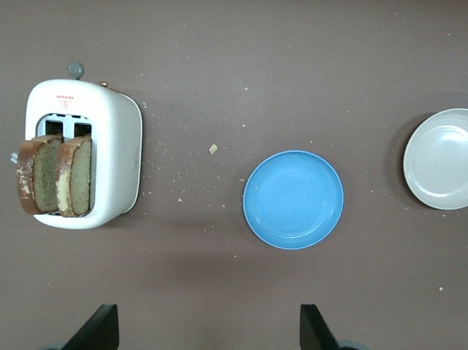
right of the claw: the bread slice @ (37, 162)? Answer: No
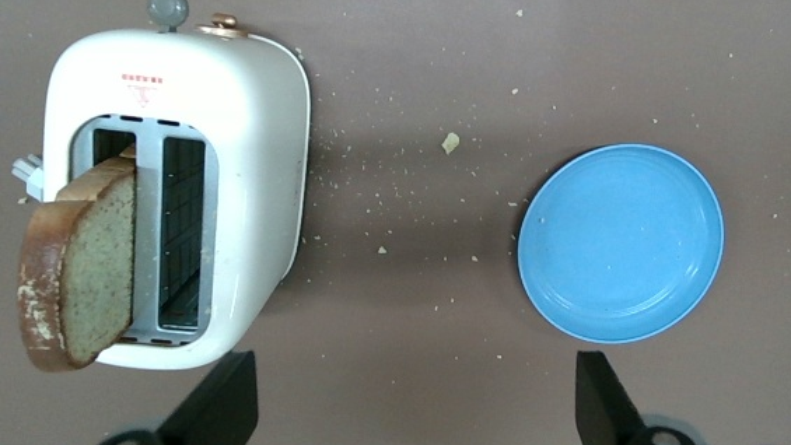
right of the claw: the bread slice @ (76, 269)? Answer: No
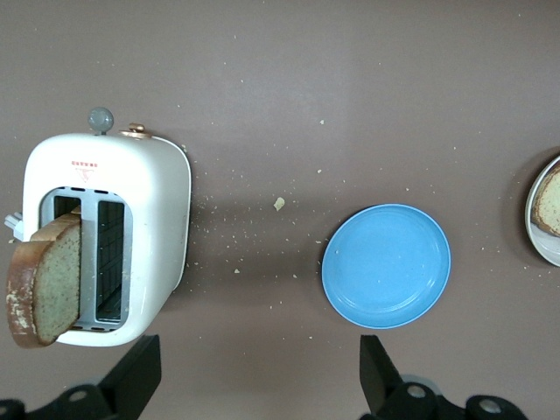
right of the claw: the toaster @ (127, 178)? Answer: No
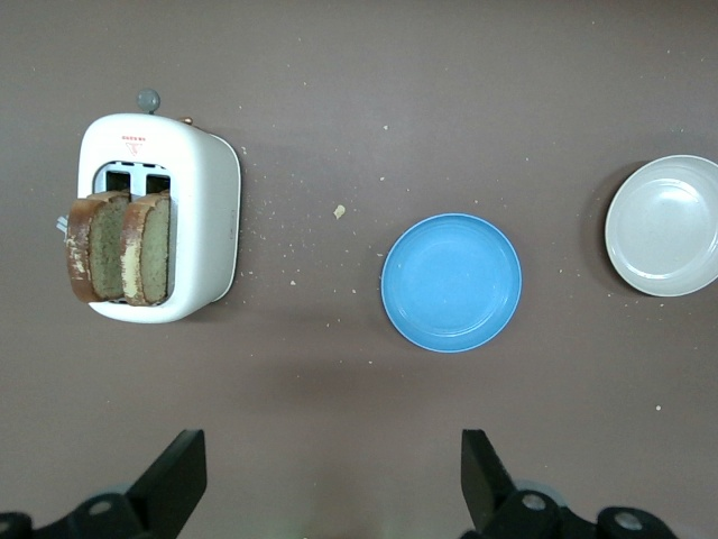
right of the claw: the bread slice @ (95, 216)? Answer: No
